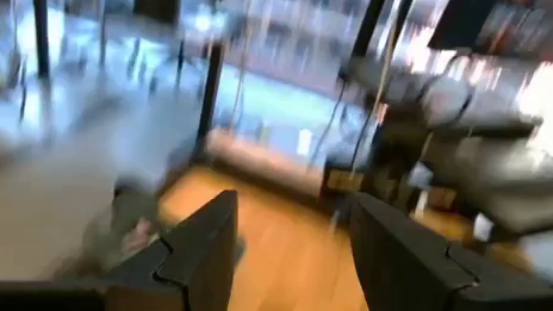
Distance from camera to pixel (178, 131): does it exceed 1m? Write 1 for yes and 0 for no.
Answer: 1
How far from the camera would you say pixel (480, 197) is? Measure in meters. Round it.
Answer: 0.85m
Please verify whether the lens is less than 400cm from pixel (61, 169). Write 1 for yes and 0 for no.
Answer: 1
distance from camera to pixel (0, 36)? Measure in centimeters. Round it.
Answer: 215cm
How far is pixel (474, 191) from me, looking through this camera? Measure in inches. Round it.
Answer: 34in
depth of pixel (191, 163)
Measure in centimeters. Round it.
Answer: 80cm
